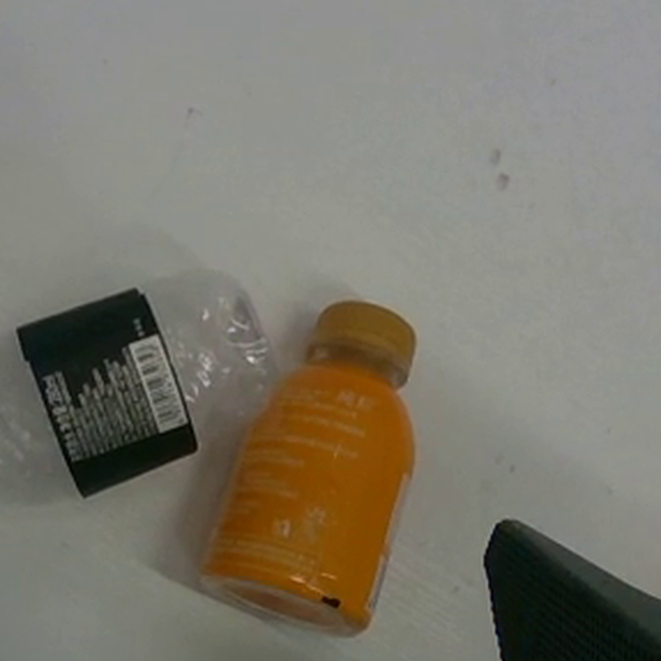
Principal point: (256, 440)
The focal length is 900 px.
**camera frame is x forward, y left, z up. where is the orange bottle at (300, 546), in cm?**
(29.4, -1.4, -3.5)

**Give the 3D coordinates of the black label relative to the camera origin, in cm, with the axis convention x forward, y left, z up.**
(28.1, 4.9, 2.4)

